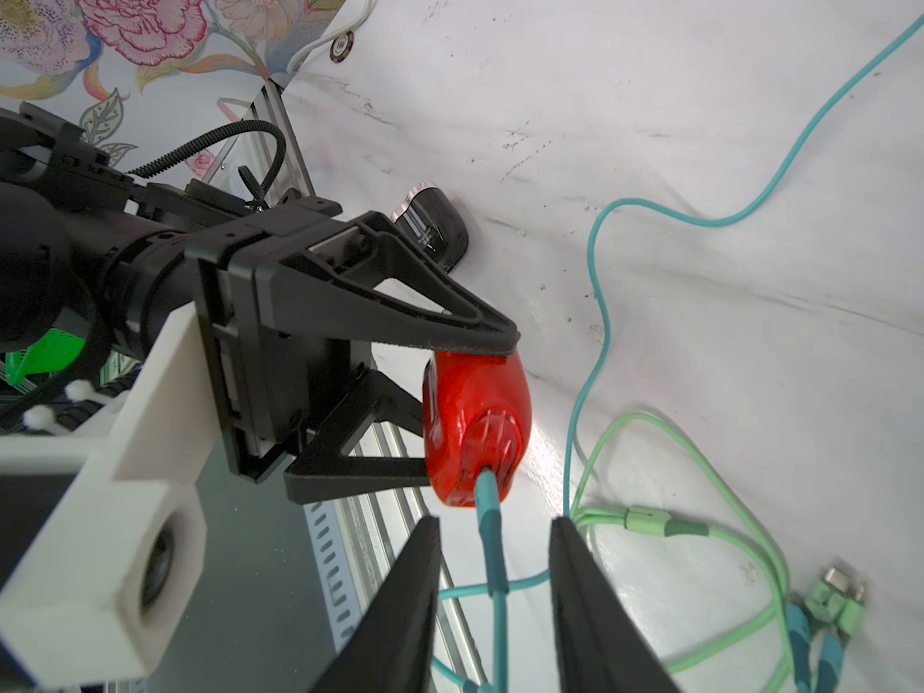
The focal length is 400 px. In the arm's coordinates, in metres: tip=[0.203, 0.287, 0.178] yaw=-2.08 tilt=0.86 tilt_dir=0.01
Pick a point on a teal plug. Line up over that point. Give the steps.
Teal plug: pixel (487, 508)
Where the gripper would land: (641, 479)
Error right in the image: about -0.014 m
Error up in the image: about 0.003 m
Image right, in the arm's axes = (cos(yaw), sin(yaw)) = (cos(-2.08), sin(-2.08)) = (-0.487, -0.873)
Image up, in the arm's axes = (-sin(yaw), cos(yaw)) = (0.873, -0.487)
Move = error right * image right + error up * image up = -0.014 * (-0.487, -0.873) + 0.003 * (0.873, -0.487) = (0.009, 0.011) m
Goal = tip + move = (0.203, 0.287) + (0.009, 0.011) = (0.212, 0.298) m
Length of the move = sqrt(0.009^2 + 0.011^2) = 0.014 m
Lined up to begin with (within 0.02 m)? 0.014 < 0.02, so yes
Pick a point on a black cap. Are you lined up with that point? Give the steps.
Black cap: pixel (436, 227)
Where the gripper would land: (641, 479)
Error right in the image: about -0.134 m
Error up in the image: about 0.167 m
Image right, in the arm's axes = (cos(yaw), sin(yaw)) = (cos(-2.08), sin(-2.08)) = (-0.487, -0.873)
Image up, in the arm's axes = (-sin(yaw), cos(yaw)) = (0.873, -0.487)
Move = error right * image right + error up * image up = -0.134 * (-0.487, -0.873) + 0.167 * (0.873, -0.487) = (0.211, 0.036) m
Goal = tip + move = (0.203, 0.287) + (0.211, 0.036) = (0.414, 0.323) m
Length of the move = sqrt(0.211^2 + 0.036^2) = 0.214 m
Lined up (within 0.02 m)? 0.214 >= 0.02, so no
